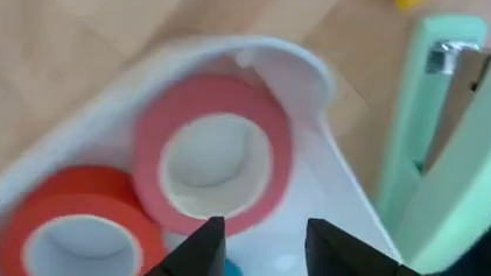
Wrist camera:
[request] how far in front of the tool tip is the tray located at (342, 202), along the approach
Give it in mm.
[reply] ~68 mm
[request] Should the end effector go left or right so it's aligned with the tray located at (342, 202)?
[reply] Right
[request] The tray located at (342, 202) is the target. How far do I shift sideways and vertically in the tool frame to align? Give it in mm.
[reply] Right by 45 mm; down by 24 mm
